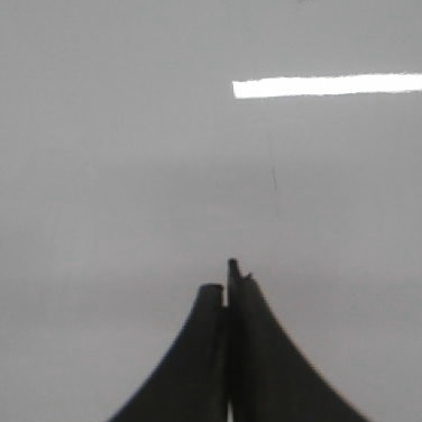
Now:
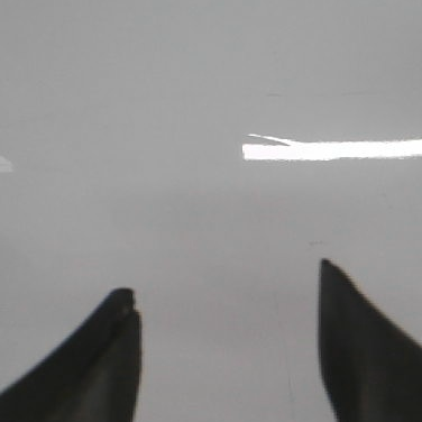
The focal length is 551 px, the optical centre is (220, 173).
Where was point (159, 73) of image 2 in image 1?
out of view
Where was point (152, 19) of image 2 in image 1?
out of view
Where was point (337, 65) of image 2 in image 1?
out of view
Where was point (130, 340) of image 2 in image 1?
on the gripper
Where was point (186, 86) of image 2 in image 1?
out of view
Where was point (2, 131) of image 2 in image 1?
out of view
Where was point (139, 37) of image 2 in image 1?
out of view
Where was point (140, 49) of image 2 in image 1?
out of view
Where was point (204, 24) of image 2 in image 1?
out of view
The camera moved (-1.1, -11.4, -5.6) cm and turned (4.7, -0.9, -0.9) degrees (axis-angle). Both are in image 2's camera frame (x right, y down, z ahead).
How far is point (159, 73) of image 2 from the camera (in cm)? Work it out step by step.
Match in image 1: out of view, so can't triangulate
Depth by eye ≈ 35.8 cm
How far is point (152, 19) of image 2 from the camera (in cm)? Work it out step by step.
Match in image 1: out of view, so can't triangulate
Depth by eye ≈ 35.7 cm
